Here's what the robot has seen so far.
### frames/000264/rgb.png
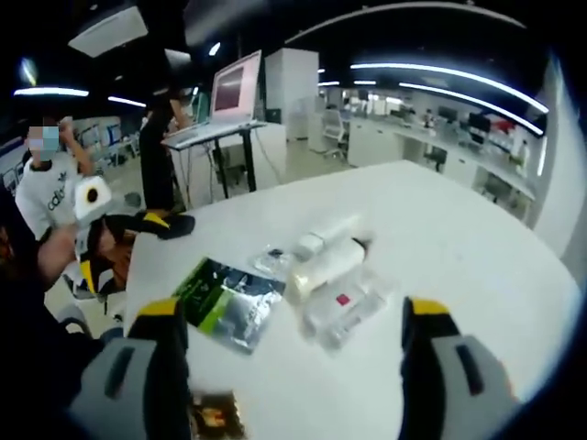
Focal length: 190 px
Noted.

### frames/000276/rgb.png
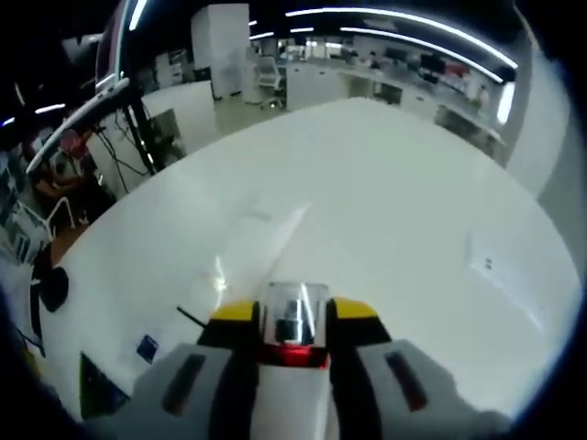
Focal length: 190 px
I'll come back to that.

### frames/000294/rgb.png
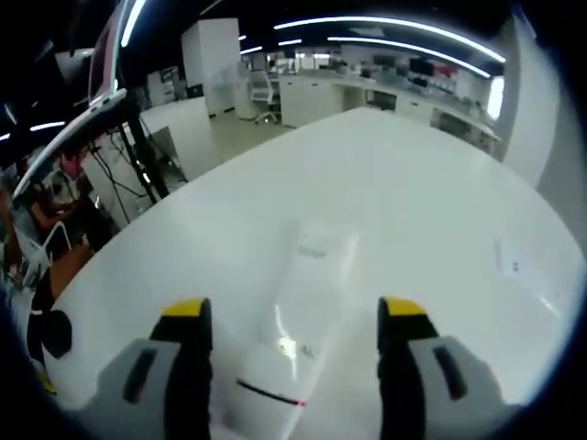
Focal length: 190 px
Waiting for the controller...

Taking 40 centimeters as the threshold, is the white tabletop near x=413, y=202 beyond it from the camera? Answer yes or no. No.
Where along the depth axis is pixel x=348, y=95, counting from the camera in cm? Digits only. 214.7
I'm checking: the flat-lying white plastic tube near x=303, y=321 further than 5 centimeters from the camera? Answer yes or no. Yes.
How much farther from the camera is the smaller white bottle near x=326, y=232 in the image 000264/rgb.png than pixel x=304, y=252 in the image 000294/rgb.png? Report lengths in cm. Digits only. 16.6
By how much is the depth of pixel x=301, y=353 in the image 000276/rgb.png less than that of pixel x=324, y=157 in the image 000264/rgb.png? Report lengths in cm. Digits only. 327.1
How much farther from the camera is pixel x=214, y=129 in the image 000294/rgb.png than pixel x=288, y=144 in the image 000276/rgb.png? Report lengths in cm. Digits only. 253.7
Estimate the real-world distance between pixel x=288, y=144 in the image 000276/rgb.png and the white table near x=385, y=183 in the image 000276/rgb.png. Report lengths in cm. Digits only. 17.0
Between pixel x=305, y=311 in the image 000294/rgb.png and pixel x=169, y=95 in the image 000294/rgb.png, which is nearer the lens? pixel x=305, y=311 in the image 000294/rgb.png
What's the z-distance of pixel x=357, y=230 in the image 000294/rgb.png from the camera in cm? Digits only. 18.4
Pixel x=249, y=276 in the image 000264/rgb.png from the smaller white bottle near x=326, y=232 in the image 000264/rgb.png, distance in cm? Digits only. 15.1
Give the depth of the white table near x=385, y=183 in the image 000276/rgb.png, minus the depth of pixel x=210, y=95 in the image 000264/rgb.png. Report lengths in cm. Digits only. -86.9
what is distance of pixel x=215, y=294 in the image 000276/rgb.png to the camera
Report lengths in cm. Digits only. 12.8
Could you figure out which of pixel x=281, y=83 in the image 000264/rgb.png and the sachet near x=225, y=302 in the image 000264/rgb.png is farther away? pixel x=281, y=83 in the image 000264/rgb.png
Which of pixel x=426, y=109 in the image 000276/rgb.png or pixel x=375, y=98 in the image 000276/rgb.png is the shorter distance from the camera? pixel x=426, y=109 in the image 000276/rgb.png
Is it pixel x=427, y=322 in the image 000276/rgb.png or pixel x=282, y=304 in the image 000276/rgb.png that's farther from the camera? pixel x=427, y=322 in the image 000276/rgb.png
